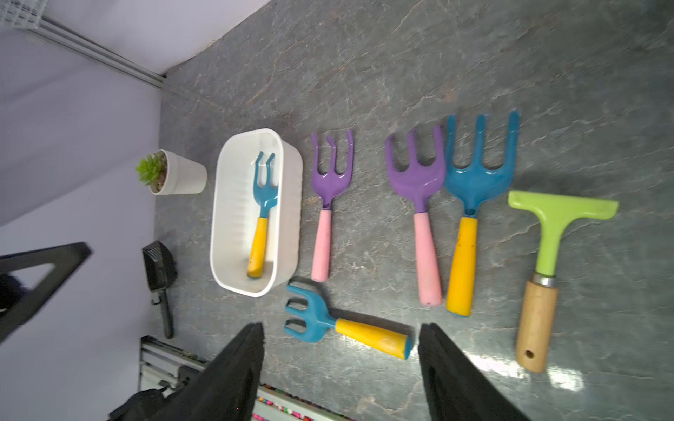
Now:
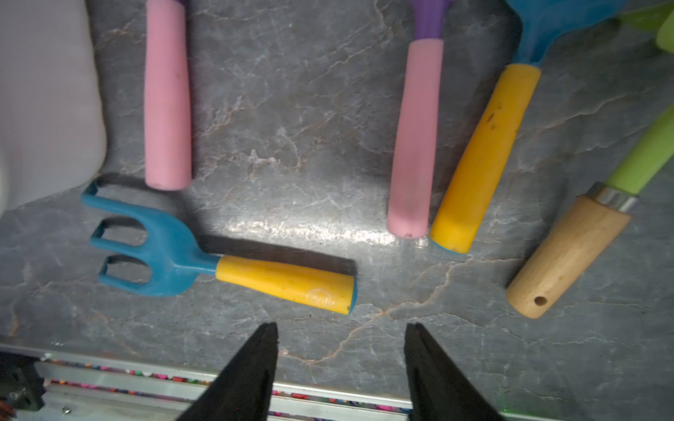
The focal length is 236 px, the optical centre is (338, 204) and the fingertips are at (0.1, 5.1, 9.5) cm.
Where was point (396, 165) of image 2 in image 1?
[418, 266]
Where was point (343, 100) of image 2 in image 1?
[392, 237]
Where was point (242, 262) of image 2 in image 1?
[348, 322]
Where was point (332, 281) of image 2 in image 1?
[394, 335]
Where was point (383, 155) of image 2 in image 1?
[415, 261]
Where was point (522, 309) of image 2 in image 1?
[523, 363]
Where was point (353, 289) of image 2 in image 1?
[406, 342]
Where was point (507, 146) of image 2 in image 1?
[470, 253]
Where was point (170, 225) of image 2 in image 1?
[317, 300]
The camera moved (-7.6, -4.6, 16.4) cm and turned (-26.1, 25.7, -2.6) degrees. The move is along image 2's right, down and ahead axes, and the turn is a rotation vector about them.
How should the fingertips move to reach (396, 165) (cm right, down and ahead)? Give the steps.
Same point in image 1: (418, 266)
Lens distortion: small
Corrected for the turn = (418, 266) rotated by (26.1, -25.7, 2.6) degrees = (307, 155)
Parallax in x = 307 - 396 = -89 px
Pixels from centre = 307 - 338 = -31 px
Depth = (focal length * move right - pixels from centre * move ahead) / parallax = (236 * (-7.6) - (-31) * 16.4) / (-89) = (-1793.6 - (-508.4)) / (-89) = -1285.2 / (-89) = 14.4 cm
Right of the camera ≈ 3.5 cm
Down from the camera ≈ -2.2 cm
Offset = (right, down, depth) - fingertips = (3.5, -2.2, 14.4) - (0.1, 5.1, 9.5) = (3.4, -7.3, 4.9) cm
Is that point where the fingertips would close? no
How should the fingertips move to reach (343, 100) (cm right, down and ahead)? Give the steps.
Same point in image 1: (392, 237)
Lens distortion: small
Corrected for the turn = (392, 237) rotated by (26.1, -25.7, 2.6) degrees = (283, 125)
Parallax in x = 283 - 343 = -60 px
Pixels from centre = 283 - 338 = -55 px
Depth = (focal length * move right - pixels from centre * move ahead) / parallax = (236 * (-7.6) - (-55) * 16.4) / (-60) = (-1793.6 - (-902)) / (-60) = -891.6 / (-60) = 14.9 cm
Right of the camera ≈ 0.3 cm
Down from the camera ≈ -6.1 cm
Offset = (right, down, depth) - fingertips = (0.3, -6.1, 14.9) - (0.1, 5.1, 9.5) = (0.2, -11.2, 5.4) cm
Is that point where the fingertips would close? no
